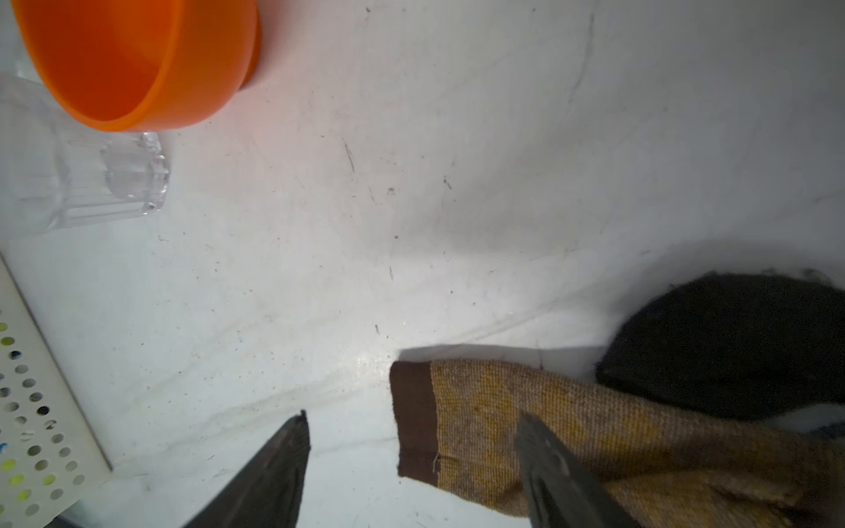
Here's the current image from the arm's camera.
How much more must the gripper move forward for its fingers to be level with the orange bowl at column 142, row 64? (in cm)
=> About 11.4 cm.
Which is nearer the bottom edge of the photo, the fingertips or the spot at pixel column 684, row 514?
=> The spot at pixel column 684, row 514.
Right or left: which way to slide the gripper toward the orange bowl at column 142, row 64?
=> Left.
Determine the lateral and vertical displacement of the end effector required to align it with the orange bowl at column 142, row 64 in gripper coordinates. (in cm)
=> 13.9 cm to the left, then 10.6 cm up.
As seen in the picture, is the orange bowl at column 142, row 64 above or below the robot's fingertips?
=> Above.
